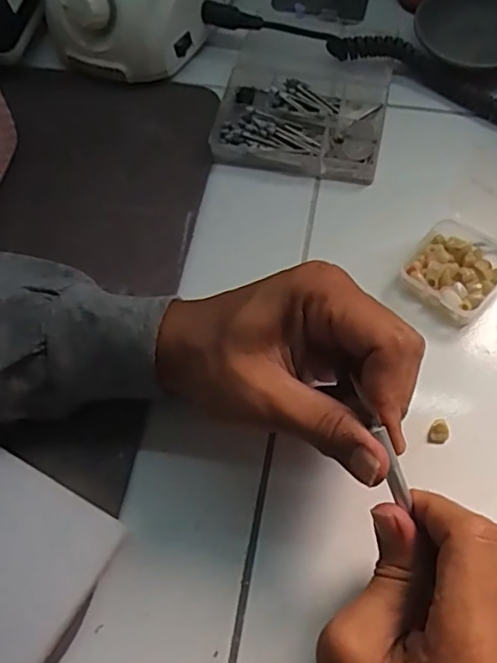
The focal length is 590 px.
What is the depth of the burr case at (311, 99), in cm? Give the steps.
Opposite edges: (221, 97), (383, 126)
Physical span ≈ 12.1 cm
Apparent span = sqrt((383 - 221)^2 + (126 - 97)^2) = 165 px
Distance from the camera = focal length * physical span / apparent span = 590 * 12.1 / 165 = 43.3 cm
